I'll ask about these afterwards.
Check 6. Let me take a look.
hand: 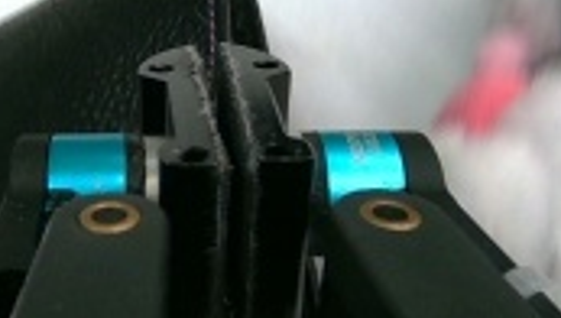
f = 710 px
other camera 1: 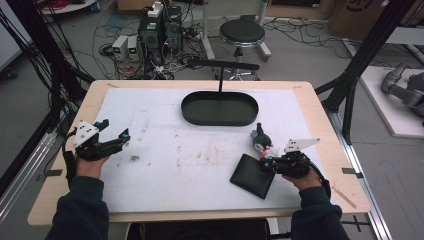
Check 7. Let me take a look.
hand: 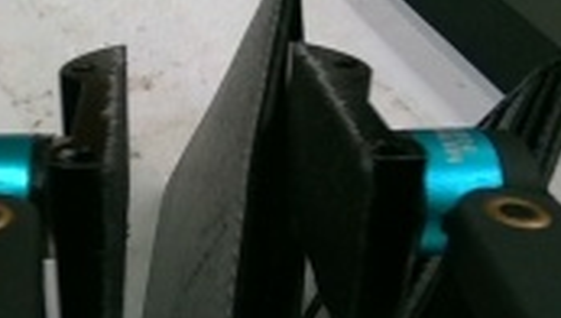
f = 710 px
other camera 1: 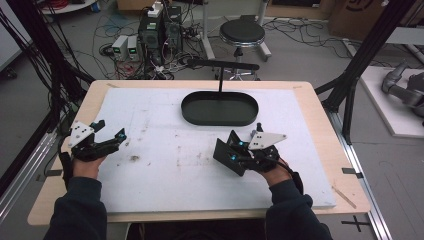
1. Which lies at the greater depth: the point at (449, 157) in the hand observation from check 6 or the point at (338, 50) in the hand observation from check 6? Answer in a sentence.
Comparing the point at (338, 50) in the hand observation from check 6 and the point at (449, 157) in the hand observation from check 6, the more distant object is the point at (338, 50) in the hand observation from check 6.
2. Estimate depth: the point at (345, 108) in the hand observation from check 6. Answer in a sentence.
The depth of the point at (345, 108) in the hand observation from check 6 is 0.167 m.
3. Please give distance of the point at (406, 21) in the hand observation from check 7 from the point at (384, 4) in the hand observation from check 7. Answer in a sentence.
As the crow flies, the point at (406, 21) in the hand observation from check 7 to the point at (384, 4) in the hand observation from check 7 is 0.011 m.
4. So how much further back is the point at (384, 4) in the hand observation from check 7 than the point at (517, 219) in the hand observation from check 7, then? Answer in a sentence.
From the viewpoint, the point at (384, 4) in the hand observation from check 7 is farther than the point at (517, 219) in the hand observation from check 7 by approximately 0.211 m.
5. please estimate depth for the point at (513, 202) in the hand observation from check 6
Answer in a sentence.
The point at (513, 202) in the hand observation from check 6 appears at a camera distance of 0.105 m.
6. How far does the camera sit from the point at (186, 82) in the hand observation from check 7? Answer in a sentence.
Measured from the camera, the point at (186, 82) in the hand observation from check 7 is 0.242 m away.
